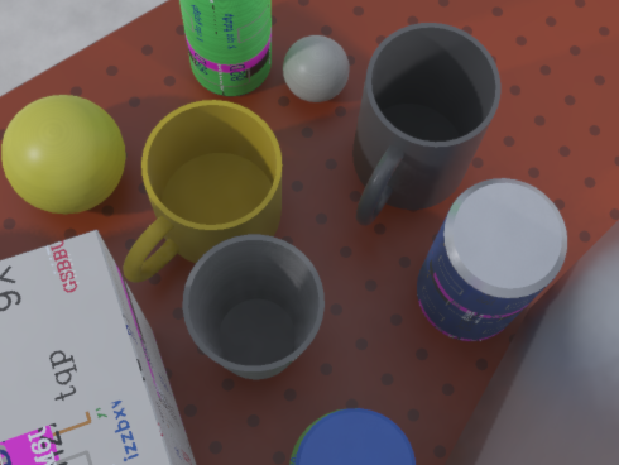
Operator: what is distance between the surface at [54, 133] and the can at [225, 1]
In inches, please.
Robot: About 5 in
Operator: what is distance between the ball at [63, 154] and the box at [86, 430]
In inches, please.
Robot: About 9 in
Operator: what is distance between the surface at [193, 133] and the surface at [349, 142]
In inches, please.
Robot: About 4 in
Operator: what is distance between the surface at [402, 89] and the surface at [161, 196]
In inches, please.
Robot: About 7 in
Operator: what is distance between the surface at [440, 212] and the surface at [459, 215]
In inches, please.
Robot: About 5 in
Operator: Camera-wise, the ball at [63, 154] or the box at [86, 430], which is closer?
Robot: The box
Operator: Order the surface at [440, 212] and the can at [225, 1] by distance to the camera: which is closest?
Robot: The can at [225, 1]
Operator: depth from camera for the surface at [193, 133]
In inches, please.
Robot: About 25 in
